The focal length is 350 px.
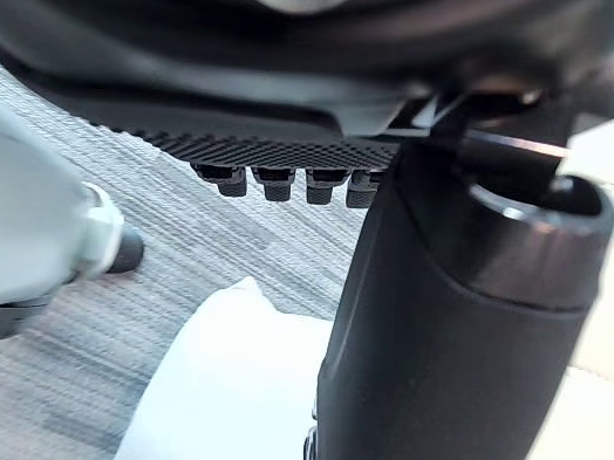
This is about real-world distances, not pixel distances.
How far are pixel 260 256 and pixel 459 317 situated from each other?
1.732 ft

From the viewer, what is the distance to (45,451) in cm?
47.4

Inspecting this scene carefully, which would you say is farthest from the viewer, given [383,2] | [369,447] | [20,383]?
[20,383]

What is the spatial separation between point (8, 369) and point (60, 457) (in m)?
0.147

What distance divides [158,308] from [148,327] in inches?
1.21

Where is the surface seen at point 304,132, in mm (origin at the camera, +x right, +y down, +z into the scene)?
(-1, -18, 64)

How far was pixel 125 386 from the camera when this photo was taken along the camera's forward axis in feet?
1.663

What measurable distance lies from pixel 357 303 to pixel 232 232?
49.7cm

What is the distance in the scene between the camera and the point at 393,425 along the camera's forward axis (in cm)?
6.3

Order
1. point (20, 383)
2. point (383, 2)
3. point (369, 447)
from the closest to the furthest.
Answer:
point (383, 2) → point (369, 447) → point (20, 383)

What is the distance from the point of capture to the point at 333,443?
0.250 ft

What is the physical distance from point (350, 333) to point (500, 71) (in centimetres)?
5.1

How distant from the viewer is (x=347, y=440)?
0.071 meters

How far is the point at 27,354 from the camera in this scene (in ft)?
1.506

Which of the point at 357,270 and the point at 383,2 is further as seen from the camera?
the point at 357,270

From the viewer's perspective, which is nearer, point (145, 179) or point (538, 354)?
point (538, 354)

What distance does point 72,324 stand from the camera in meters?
0.476

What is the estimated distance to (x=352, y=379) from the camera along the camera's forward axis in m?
0.069

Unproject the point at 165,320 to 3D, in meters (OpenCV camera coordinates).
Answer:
(-0.213, 0.136, 0.523)

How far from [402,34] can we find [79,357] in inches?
22.98

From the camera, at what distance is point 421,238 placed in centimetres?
5.4

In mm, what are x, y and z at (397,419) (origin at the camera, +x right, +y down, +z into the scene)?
(16, 34, 62)

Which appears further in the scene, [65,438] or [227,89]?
[65,438]
